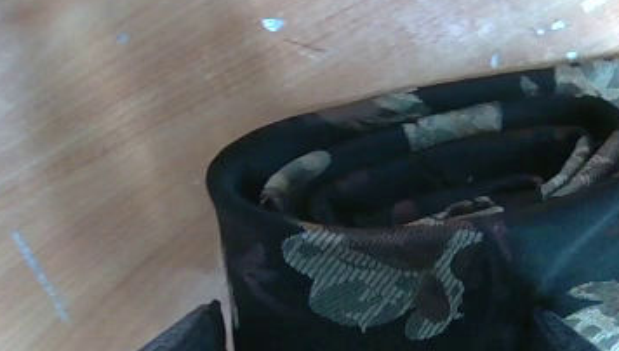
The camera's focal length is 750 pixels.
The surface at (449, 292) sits 120 millimetres from the camera.
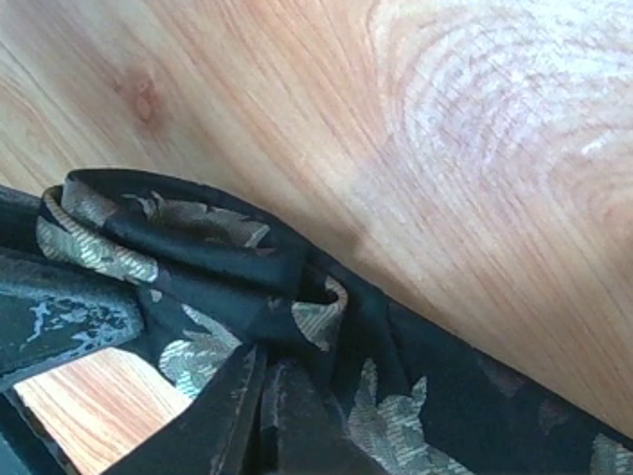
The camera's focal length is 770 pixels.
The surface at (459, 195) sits 136 millimetres from the camera.
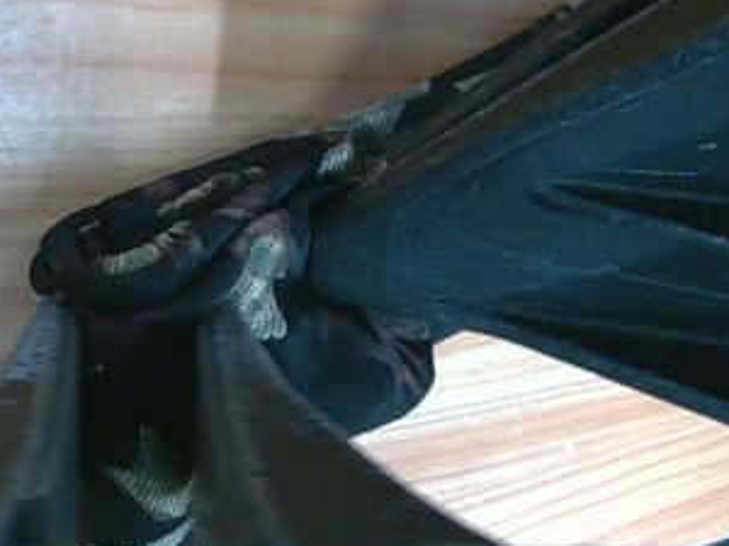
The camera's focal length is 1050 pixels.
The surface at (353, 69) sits 174 millimetres from the camera.
